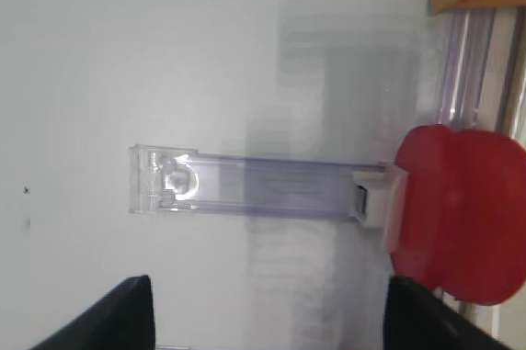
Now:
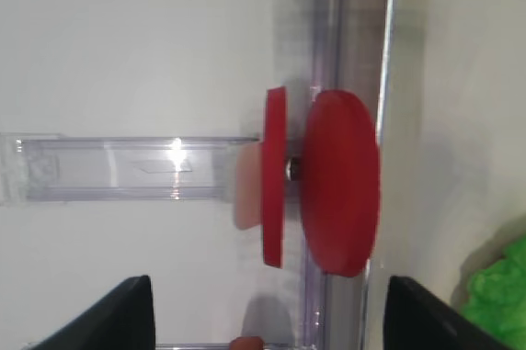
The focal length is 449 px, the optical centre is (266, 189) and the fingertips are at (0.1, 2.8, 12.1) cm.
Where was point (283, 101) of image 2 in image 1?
[447, 139]
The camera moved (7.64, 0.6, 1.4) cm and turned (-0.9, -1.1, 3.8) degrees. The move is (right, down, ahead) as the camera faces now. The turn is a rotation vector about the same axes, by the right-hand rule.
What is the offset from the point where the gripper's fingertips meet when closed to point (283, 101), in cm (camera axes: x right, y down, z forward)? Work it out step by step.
Same point in image 1: (447, 139)
Lens distortion: small
Without the rotation = (447, 139) rotated by (0.9, 1.1, -3.8) degrees = (453, 119)
Disparity in x = 453 - 283 = 170 px
Pixels from centre = 453 - 266 = 187 px
Depth = (focal length · move right - pixels from centre · move ahead) / disparity = (449 · 7.64 - 187 · 1.4) / 170 = (3430.36 - 261.8) / 170 = 3168.56 / 170 = 18.6 cm
Right of the camera = (x - centre x) · depth / focal length = (283 - 266) · 18.6 / 449 = 0.7 cm
Down from the camera = (y - centre y) · depth / focal length = (101 - 189) · 18.6 / 449 = -3.6 cm
From the fingertips = (right, down, depth) - fingertips = (0.7, -3.6, 18.6) - (0.1, 2.8, 12.1) = (0.6, -6.4, 6.5) cm
Between the fingers? no
